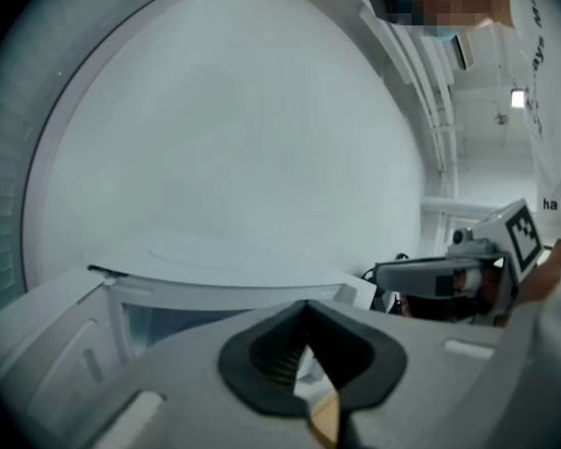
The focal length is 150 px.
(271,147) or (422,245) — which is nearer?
(271,147)

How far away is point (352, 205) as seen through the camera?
81.5cm

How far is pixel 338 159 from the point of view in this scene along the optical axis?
71.0 centimetres

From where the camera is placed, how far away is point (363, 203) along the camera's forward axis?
879mm

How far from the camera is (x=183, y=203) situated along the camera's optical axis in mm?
395

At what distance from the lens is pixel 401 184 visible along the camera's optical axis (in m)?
1.264

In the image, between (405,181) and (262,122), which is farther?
(405,181)

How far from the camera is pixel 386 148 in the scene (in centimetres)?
100.9

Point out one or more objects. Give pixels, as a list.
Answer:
- tan container (325, 422)
- microwave (222, 263)

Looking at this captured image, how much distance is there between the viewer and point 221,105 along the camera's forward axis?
40.3 centimetres

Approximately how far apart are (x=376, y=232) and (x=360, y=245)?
235 millimetres

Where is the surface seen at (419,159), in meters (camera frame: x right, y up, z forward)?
(2.113, 1.030, 1.704)

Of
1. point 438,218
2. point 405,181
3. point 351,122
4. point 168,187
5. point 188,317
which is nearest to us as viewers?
point 188,317

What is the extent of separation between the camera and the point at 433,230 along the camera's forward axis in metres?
1.925

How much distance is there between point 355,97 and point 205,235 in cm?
114.3

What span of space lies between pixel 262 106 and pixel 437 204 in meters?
2.715

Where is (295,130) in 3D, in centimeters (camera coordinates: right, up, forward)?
(5.5, 37.7, 55.9)

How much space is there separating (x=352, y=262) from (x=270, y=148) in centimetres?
80.4
